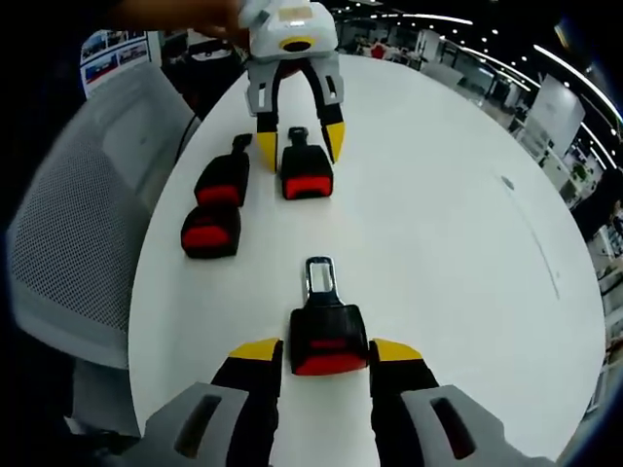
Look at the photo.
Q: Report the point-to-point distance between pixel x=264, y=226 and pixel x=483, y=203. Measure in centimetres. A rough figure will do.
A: Straight-line distance, pixel x=264, y=226 to pixel x=483, y=203: 31 cm.
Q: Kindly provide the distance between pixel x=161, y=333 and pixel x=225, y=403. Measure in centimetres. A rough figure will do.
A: Measured in 3D, the distance from pixel x=161, y=333 to pixel x=225, y=403 is 14 cm.
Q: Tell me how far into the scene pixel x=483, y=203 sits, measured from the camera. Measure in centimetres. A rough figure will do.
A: From where the picture was taken, pixel x=483, y=203 is about 24 cm away.
